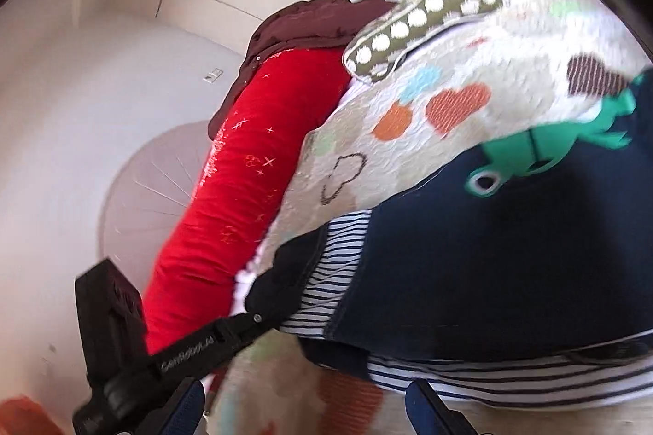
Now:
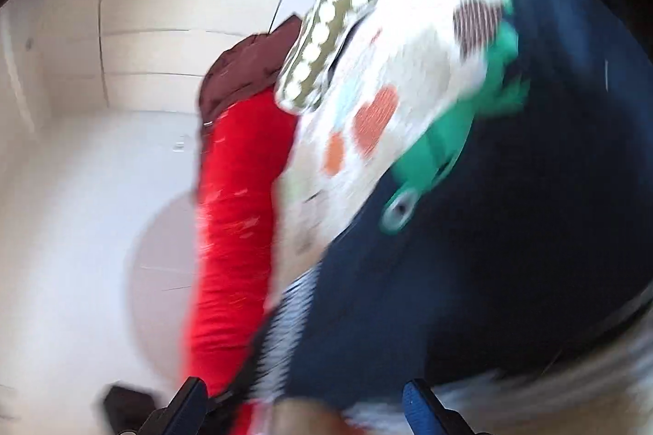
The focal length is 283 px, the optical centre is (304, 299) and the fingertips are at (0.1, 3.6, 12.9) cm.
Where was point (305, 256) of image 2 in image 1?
[329, 208]
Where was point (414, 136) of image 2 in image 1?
[504, 131]
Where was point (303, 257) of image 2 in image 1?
[325, 208]
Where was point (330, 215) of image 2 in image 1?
[371, 175]
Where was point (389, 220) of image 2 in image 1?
[474, 186]
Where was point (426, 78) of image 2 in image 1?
[527, 92]
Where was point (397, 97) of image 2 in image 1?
[489, 96]
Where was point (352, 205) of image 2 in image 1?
[407, 169]
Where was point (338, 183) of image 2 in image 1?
[391, 148]
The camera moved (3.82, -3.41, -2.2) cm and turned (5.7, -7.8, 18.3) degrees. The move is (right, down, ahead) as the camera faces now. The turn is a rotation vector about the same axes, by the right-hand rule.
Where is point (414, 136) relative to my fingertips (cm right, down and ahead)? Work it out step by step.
Same point in image 1: (504, 131)
Lens distortion: too large to triangulate
Estimated depth ≈ 13.9 cm
Right of the camera ≈ 6.6 cm
Down from the camera ≈ -9.8 cm
Offset = (right, down, depth) - fingertips = (6.6, -9.8, 13.9) - (0.1, 3.6, 12.9) = (6.5, -13.4, 1.0) cm
Between the fingers? no
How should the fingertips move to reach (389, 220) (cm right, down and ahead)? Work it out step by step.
Same point in image 1: (474, 186)
Lens distortion: too large to triangulate
Estimated depth ≈ 15.1 cm
Right of the camera ≈ 4.8 cm
Down from the camera ≈ -4.5 cm
Offset = (right, down, depth) - fingertips = (4.8, -4.5, 15.1) - (0.1, 3.6, 12.9) = (4.7, -8.1, 2.2) cm
Between the fingers? no
